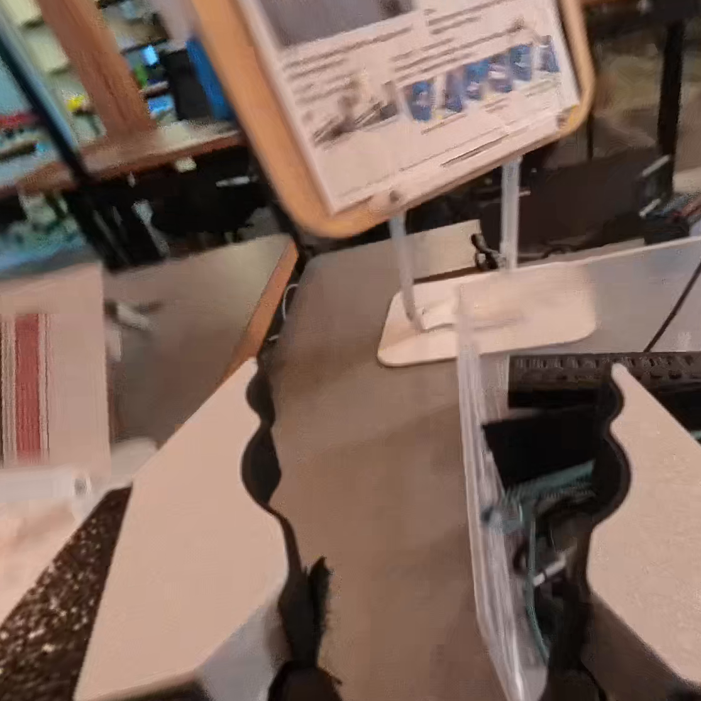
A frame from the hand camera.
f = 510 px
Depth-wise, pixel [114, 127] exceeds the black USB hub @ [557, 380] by 2398 mm.
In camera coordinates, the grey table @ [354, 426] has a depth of 466 mm.
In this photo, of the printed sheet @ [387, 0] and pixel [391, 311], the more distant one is pixel [391, 311].
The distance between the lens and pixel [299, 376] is 570 mm.
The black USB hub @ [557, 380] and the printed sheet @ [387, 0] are 318 mm apart.
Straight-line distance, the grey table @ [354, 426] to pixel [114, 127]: 2757 mm.
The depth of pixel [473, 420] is 291 mm.
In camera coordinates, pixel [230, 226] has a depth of 2561 mm.
